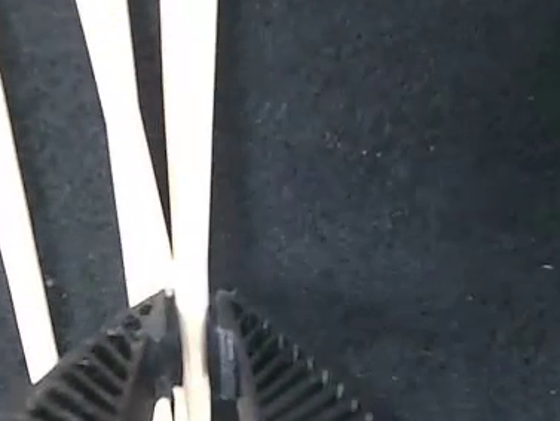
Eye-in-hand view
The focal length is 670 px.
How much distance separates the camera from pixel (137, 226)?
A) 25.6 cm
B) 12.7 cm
B
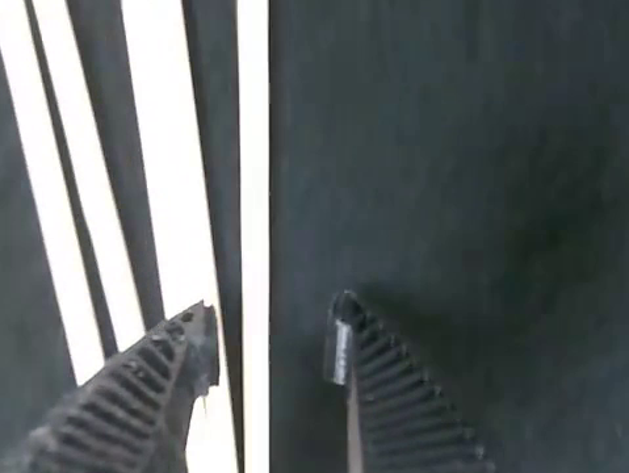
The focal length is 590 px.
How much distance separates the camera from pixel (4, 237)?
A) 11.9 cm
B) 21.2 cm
A
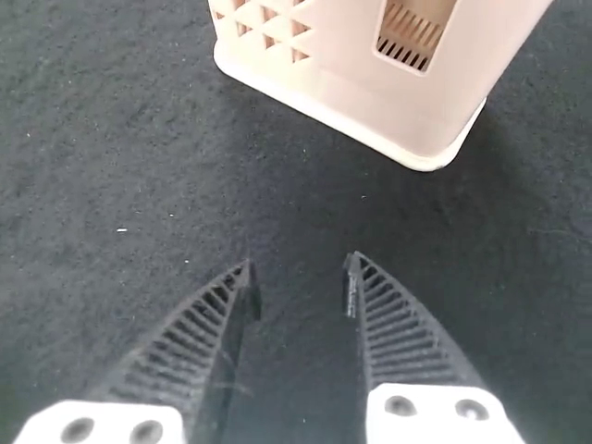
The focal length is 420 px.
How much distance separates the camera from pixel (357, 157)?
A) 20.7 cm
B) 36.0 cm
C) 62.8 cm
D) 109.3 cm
A
